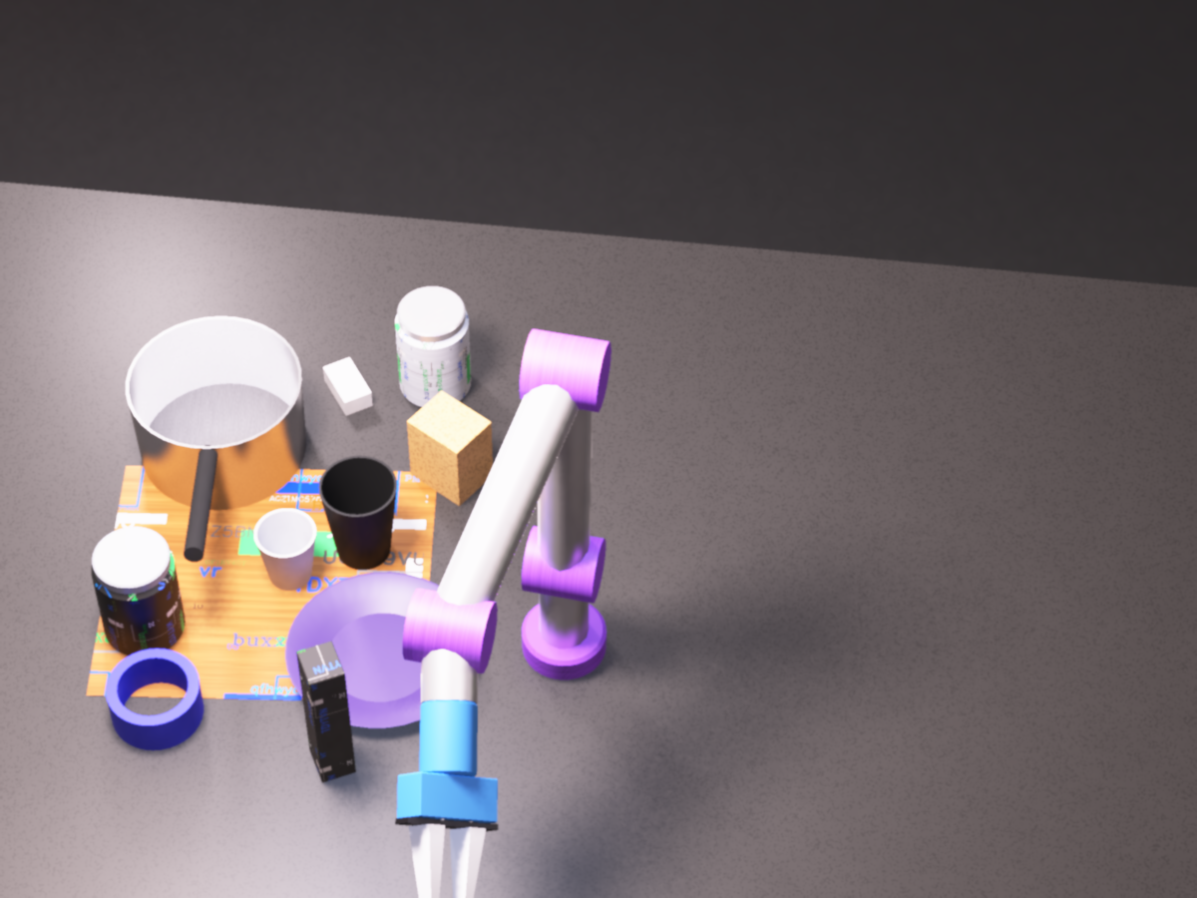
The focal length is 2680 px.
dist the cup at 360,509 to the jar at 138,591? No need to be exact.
Approximately 0.3 meters.
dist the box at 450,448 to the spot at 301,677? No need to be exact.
Approximately 0.4 meters.
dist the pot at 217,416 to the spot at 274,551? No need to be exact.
Approximately 0.2 meters.
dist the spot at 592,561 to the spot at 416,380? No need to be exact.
Approximately 0.4 meters.
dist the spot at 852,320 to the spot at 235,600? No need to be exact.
Approximately 0.8 meters.
